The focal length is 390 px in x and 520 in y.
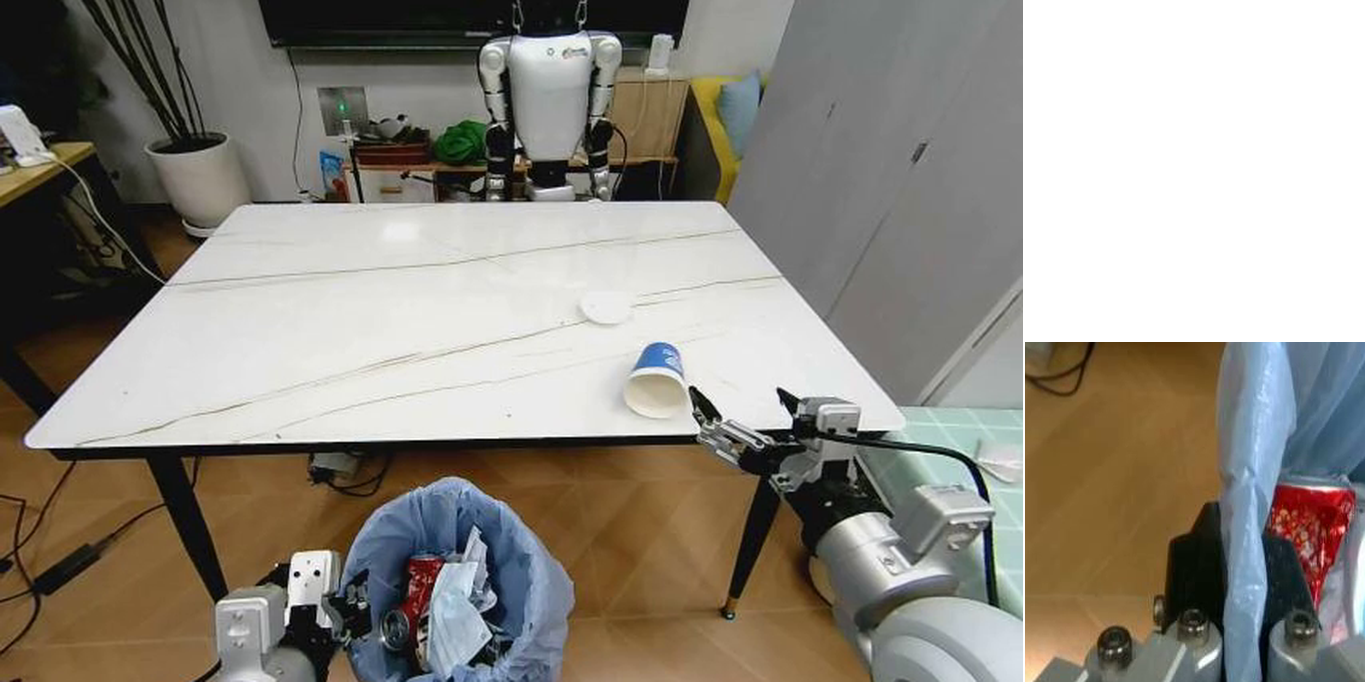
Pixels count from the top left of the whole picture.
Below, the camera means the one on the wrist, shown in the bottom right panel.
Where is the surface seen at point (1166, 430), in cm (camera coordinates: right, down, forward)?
(-6.5, -14.8, 95.8)

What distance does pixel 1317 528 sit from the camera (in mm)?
188

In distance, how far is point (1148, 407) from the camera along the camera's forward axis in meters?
0.973

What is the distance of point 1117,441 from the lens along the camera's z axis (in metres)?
0.935

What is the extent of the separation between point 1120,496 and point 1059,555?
0.543 ft

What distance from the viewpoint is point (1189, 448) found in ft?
3.117

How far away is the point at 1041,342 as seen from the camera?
94.3 centimetres

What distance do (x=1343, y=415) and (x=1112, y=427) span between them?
821 mm

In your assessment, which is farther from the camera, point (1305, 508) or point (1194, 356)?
point (1194, 356)

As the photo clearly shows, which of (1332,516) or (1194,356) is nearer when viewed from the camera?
(1332,516)

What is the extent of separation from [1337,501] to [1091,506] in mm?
752

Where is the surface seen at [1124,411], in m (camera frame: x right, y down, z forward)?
(-0.169, -0.184, 0.962)

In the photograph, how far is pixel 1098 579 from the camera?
83.0cm

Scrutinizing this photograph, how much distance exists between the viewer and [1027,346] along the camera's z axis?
3.070 feet

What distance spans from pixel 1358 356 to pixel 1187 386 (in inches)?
34.54

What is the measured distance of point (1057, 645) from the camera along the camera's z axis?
77.6 cm
